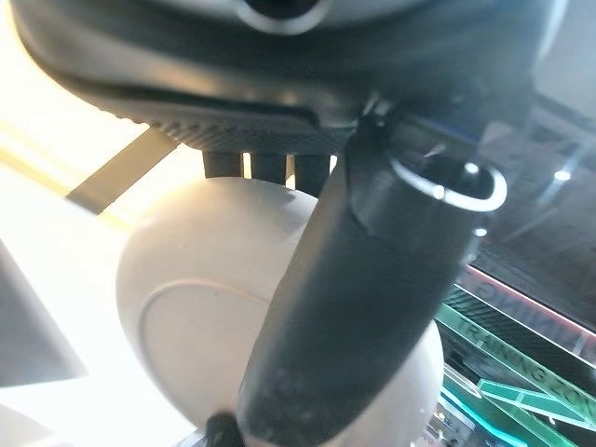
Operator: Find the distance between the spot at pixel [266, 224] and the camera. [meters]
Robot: 0.102 m.
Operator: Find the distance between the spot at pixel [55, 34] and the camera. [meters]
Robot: 0.043 m.
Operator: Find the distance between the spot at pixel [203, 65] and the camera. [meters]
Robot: 0.051 m.
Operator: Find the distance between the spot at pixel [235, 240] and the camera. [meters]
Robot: 0.104 m.
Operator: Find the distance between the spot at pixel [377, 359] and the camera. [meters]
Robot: 0.072 m.
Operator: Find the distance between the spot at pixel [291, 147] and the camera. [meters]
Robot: 0.076 m.
